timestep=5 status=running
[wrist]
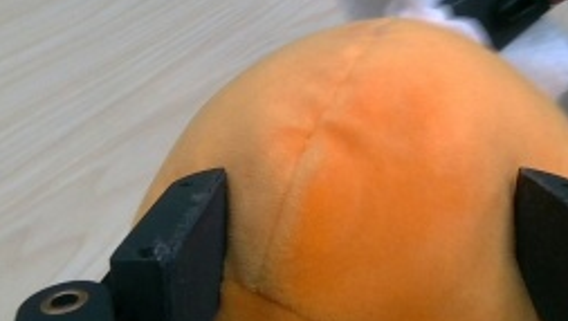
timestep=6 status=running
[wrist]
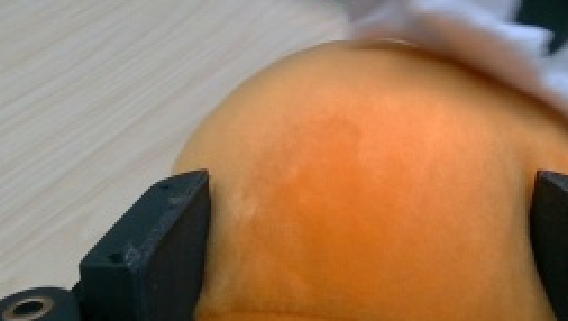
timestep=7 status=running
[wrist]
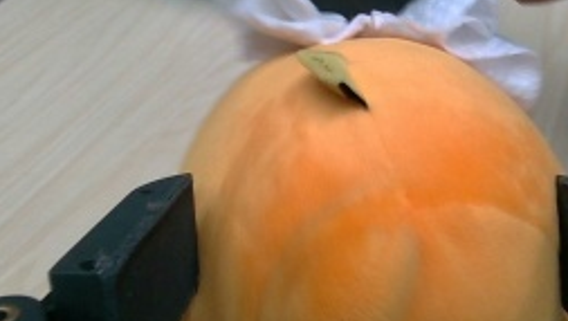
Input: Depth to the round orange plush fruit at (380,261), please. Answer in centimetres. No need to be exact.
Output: 7
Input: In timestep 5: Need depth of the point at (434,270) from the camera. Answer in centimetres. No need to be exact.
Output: 8
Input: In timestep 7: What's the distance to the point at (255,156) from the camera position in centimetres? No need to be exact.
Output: 9
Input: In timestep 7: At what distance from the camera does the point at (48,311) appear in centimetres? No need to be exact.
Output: 7
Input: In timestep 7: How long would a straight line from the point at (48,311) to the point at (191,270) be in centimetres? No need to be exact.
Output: 3
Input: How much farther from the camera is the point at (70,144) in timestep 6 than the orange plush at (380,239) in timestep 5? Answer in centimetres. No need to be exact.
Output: 18
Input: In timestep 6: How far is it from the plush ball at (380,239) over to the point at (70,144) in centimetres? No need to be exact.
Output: 22
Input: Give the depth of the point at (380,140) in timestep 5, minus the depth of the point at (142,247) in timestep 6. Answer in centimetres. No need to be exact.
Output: 2
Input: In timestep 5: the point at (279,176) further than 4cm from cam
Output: yes
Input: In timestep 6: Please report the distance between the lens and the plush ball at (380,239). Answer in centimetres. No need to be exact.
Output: 8
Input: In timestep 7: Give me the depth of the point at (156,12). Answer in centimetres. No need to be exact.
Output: 38
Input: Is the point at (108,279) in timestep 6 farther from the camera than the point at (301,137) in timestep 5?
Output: no
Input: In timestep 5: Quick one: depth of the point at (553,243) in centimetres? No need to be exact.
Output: 8
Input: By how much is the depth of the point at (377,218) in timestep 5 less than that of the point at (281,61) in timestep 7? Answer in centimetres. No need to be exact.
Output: 2
